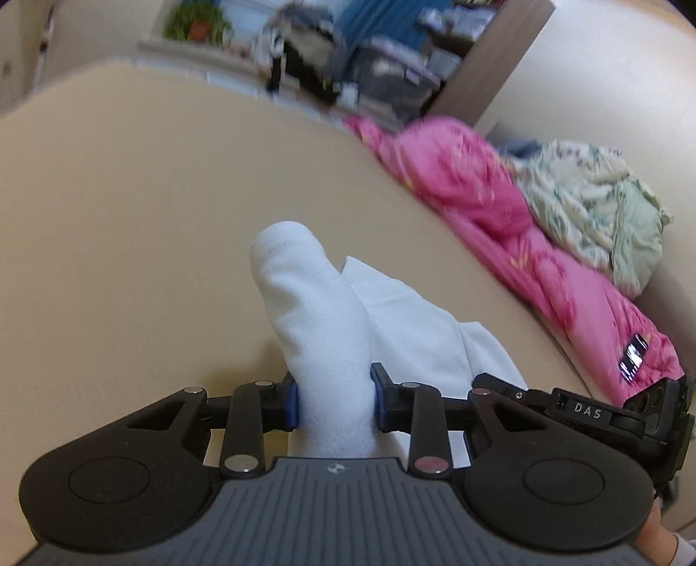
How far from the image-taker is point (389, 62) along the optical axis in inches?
65.94

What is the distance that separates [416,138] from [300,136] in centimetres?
47.7

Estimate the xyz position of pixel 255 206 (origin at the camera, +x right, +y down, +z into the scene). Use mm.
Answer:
(-130, -133, 490)

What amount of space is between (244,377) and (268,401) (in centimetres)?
18.5

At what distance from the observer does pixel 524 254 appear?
95.5 cm

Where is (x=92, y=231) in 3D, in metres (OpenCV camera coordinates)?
(-0.274, -0.066, 0.280)

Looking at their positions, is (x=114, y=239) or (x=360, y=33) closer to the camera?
(x=114, y=239)

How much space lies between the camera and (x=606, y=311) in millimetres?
773

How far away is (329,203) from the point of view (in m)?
0.642

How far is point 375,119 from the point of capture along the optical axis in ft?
6.108

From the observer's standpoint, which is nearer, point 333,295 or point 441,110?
point 333,295

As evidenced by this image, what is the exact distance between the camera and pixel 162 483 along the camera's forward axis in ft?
0.160

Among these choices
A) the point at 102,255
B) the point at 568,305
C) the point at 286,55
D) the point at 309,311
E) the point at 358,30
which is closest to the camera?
the point at 309,311

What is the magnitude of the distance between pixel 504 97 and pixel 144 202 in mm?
2511

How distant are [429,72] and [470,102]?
389mm

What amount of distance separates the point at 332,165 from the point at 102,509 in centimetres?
90.7

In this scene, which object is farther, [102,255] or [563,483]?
[102,255]

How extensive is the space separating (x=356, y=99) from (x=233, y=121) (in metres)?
1.410

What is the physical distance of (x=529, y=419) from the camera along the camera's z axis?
7.4 centimetres

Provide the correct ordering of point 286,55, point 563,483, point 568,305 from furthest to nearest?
point 286,55, point 568,305, point 563,483

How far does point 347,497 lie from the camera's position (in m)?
0.053

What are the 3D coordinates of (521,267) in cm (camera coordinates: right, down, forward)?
(60.0, -7.3, 93.9)

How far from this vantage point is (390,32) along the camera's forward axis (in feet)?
6.441
